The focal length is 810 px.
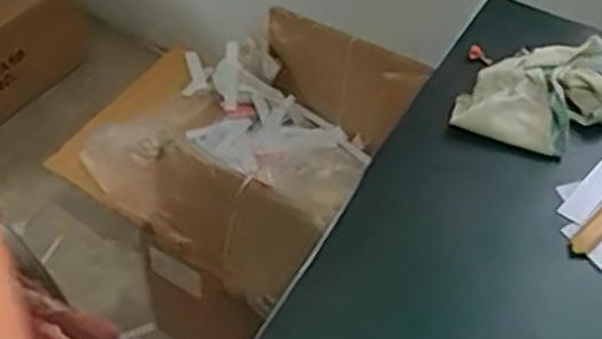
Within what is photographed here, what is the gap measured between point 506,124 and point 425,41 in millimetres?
739

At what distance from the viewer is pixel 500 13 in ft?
2.482

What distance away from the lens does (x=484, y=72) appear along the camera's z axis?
67.0cm

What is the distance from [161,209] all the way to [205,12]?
0.647 m

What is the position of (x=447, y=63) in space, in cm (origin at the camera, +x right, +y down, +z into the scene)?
(13.0, -9.4, 71.7)

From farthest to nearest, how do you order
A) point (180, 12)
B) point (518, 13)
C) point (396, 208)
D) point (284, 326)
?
point (180, 12) > point (518, 13) > point (396, 208) > point (284, 326)

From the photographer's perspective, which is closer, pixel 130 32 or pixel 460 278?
pixel 460 278

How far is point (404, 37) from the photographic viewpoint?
139.4 cm

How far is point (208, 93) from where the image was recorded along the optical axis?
4.189 feet

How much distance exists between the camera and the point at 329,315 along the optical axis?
54.0cm

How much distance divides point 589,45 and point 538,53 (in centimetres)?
5.1

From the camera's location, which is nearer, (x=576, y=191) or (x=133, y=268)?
(x=576, y=191)

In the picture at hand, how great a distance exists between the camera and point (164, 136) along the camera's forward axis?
1065 millimetres

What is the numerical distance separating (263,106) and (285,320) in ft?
2.487

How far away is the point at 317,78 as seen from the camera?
1256 millimetres

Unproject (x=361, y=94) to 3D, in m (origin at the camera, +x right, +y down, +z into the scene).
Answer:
(0.091, -0.113, 1.232)

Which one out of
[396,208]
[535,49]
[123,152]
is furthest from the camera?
[123,152]

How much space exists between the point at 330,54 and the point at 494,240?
68.4 centimetres

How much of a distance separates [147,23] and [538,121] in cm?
120.6

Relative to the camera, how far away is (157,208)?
1093 millimetres

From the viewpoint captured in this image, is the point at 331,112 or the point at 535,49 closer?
the point at 535,49

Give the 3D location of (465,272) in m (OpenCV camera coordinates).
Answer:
(0.115, 0.072, 0.563)

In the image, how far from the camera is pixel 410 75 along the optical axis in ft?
3.865
